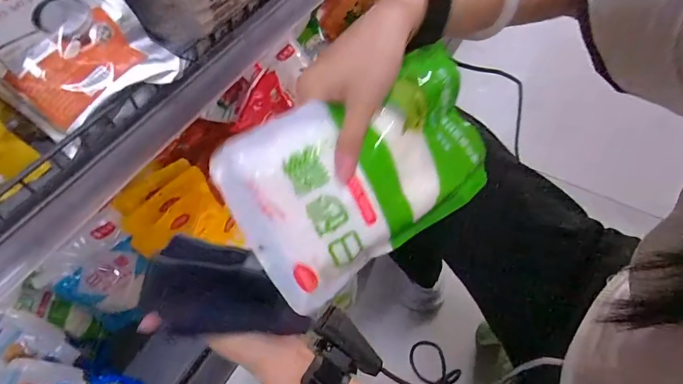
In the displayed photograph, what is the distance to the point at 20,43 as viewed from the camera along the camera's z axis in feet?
1.13

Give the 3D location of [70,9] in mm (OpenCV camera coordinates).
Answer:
(-249, -168, 363)

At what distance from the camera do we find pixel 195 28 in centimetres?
42.4

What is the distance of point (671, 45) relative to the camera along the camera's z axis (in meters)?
0.25

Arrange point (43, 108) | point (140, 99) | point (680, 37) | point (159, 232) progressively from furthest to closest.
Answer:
point (159, 232), point (140, 99), point (43, 108), point (680, 37)

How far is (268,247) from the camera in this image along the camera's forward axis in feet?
0.97

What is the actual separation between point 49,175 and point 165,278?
375 mm

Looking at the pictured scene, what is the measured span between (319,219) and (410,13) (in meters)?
0.16

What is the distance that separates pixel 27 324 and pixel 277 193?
538mm

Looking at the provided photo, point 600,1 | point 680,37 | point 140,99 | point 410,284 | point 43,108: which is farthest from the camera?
point 410,284

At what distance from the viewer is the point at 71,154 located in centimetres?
38.4

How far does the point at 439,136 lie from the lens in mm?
345

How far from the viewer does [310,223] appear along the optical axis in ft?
0.96

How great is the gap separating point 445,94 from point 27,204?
380 mm

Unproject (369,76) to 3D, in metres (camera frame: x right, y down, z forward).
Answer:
(0.021, -0.085, 0.293)

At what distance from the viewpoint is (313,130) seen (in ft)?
0.93

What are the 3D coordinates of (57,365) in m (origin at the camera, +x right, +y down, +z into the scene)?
(-0.400, 0.244, 0.556)

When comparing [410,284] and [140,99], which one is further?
[410,284]

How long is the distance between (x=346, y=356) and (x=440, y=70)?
261 mm

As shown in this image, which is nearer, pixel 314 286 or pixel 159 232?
pixel 314 286

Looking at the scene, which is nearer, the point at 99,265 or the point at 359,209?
the point at 359,209

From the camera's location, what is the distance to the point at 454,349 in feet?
2.69

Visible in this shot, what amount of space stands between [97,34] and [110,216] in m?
0.35
